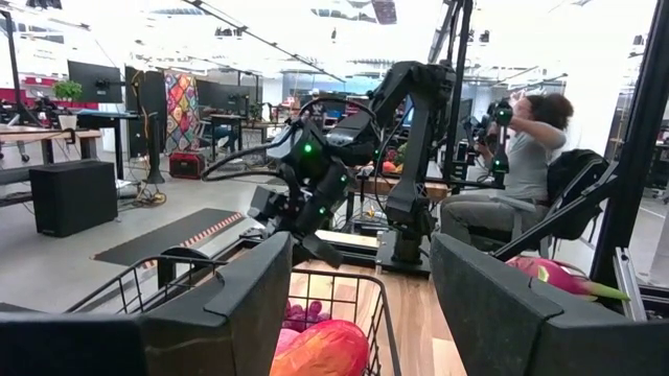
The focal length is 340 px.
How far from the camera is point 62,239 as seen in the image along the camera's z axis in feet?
8.951

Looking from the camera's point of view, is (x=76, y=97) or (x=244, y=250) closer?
(x=244, y=250)

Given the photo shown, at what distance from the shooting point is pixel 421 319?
1.765ft

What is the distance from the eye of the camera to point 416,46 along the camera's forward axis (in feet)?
16.769

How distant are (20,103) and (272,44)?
3.185m

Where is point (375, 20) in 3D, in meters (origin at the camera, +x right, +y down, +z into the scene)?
(0.586, -2.551, 5.049)

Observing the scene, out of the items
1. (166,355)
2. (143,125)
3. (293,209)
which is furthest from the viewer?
(143,125)

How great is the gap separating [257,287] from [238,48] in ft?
19.332

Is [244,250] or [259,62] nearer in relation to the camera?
[244,250]

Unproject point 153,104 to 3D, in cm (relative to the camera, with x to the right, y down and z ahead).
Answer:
(-226.1, -105.6, 414.6)

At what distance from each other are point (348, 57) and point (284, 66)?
1017 mm

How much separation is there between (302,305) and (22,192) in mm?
3885

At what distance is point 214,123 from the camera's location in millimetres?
5351

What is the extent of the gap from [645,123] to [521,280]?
0.687 metres

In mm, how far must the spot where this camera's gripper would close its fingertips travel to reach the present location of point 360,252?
654

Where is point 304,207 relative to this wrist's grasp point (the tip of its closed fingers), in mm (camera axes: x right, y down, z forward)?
(-55, 4, 364)

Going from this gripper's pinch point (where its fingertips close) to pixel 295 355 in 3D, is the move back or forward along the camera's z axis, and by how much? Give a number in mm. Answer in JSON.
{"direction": "forward", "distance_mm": 188}

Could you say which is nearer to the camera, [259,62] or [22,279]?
[22,279]

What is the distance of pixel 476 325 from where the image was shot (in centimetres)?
7.9

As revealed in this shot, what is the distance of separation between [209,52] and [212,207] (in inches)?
114.42

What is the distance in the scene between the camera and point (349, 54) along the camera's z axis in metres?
5.232

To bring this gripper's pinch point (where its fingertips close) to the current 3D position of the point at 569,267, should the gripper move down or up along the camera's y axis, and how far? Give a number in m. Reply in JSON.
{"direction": "down", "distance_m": 0.115}

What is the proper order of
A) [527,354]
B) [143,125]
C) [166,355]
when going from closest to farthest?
1. [166,355]
2. [527,354]
3. [143,125]

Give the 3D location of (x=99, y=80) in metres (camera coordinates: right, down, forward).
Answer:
(-2.522, -1.169, 3.569)

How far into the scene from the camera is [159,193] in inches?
151.84

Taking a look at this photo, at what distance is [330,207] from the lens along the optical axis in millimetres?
476

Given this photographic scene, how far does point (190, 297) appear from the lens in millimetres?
64
